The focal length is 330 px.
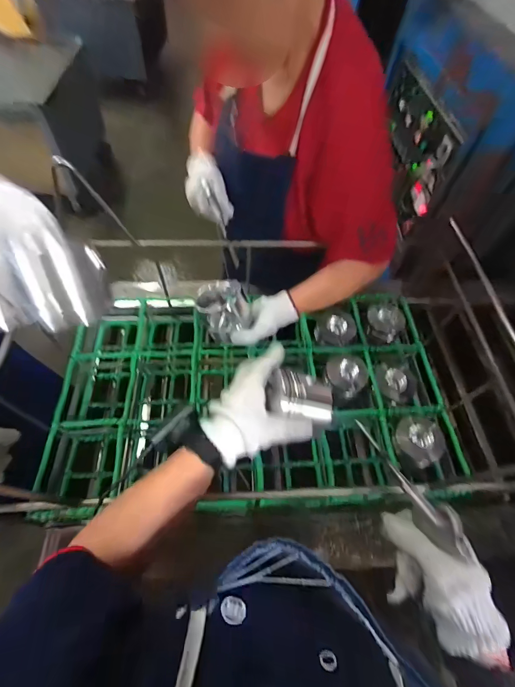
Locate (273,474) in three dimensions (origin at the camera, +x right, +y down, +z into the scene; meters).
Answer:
(0.035, 0.285, 0.710)

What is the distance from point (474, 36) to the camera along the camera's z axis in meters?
0.78

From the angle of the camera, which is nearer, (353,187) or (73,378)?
(353,187)

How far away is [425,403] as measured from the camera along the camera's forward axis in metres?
0.75

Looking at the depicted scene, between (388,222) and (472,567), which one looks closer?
(472,567)

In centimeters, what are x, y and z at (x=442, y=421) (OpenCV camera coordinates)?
(39.5, 16.6, 69.6)

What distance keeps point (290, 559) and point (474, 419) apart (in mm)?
719

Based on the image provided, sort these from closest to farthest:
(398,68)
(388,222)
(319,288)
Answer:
(388,222) → (319,288) → (398,68)

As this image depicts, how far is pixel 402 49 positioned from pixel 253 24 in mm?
914

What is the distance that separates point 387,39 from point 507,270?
3.344ft

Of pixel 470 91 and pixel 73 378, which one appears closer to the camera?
pixel 73 378

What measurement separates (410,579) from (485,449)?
1.775 feet

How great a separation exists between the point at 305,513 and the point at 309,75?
74.1 cm

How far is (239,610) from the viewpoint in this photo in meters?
0.25

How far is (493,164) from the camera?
0.70m

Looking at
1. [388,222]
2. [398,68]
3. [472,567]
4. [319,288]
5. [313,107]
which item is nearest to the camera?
[472,567]

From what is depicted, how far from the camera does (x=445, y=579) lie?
13.19 inches

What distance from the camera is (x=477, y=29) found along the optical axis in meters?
0.77

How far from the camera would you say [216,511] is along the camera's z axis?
0.60 meters

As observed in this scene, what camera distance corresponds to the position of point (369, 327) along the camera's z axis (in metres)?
0.81

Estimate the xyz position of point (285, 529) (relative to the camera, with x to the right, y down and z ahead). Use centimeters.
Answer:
(5.3, 34.8, 61.0)

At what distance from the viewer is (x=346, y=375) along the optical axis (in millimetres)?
746

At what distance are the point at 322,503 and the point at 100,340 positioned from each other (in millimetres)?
651
